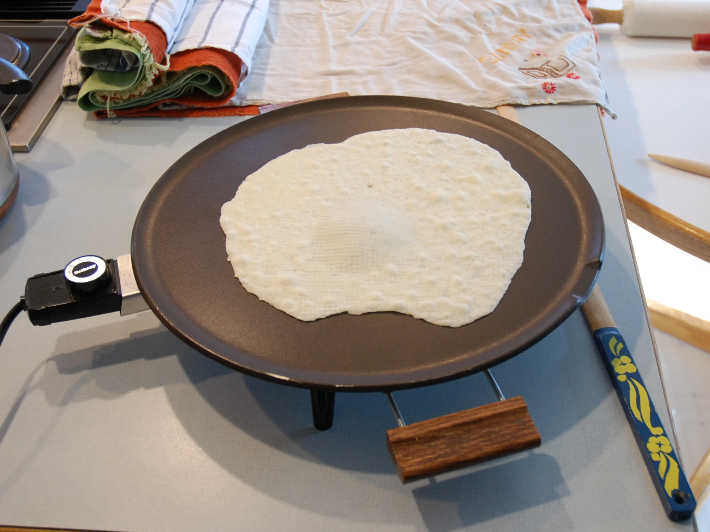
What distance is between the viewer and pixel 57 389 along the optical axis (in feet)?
2.53

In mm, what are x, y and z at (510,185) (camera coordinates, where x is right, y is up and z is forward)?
(204, 106, 829)

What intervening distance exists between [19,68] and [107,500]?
0.85m

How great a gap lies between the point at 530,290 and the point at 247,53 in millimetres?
771

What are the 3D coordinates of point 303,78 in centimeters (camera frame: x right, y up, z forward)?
(-10, 37, 126)

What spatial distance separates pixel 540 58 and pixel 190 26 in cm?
68

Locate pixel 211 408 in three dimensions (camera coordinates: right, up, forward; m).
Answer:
(-0.17, -0.17, 0.74)

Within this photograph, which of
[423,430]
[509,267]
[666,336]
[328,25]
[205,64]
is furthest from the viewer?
[666,336]

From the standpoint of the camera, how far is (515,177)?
0.84 meters

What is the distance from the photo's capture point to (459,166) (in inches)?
34.2

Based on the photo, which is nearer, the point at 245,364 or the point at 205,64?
the point at 245,364

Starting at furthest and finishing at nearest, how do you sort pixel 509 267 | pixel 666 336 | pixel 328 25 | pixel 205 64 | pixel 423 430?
pixel 666 336 > pixel 328 25 > pixel 205 64 > pixel 509 267 > pixel 423 430

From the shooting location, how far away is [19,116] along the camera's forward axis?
118 cm

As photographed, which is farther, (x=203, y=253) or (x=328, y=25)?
(x=328, y=25)

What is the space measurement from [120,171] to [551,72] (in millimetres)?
812

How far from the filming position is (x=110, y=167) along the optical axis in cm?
110

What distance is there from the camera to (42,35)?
137 centimetres

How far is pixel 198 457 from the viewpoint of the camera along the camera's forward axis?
2.29ft

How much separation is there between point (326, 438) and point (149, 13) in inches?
33.0

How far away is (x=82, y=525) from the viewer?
0.65 metres

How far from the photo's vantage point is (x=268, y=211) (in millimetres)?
812

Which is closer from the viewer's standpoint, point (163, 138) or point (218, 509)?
point (218, 509)

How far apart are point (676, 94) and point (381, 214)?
880 millimetres
